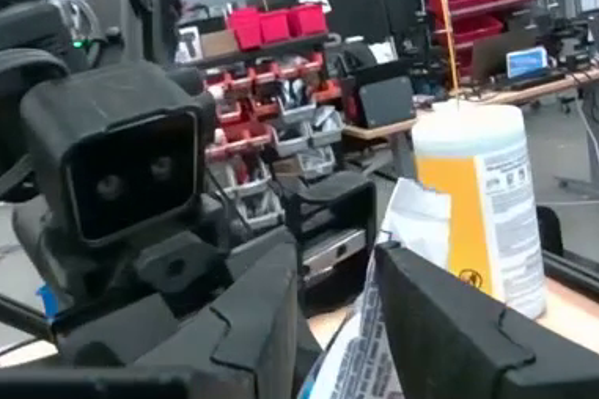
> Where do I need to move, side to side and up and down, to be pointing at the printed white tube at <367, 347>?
Right by 0.5 cm, down by 1.1 cm.
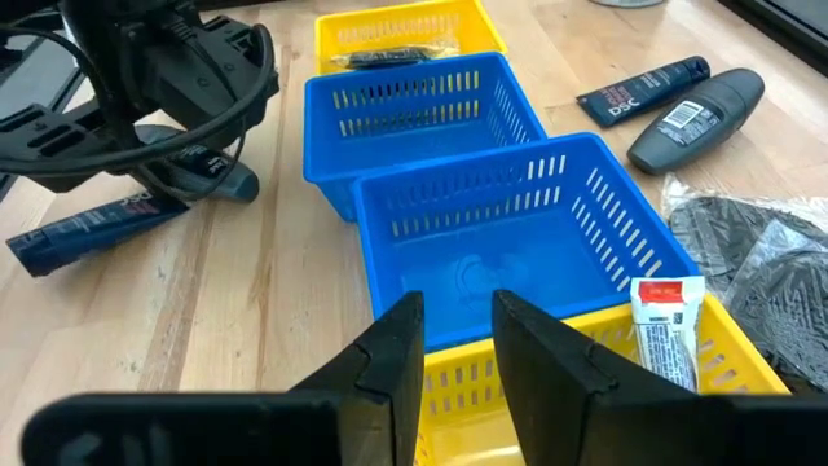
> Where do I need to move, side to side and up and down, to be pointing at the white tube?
Right by 9.4 cm, down by 4.2 cm.
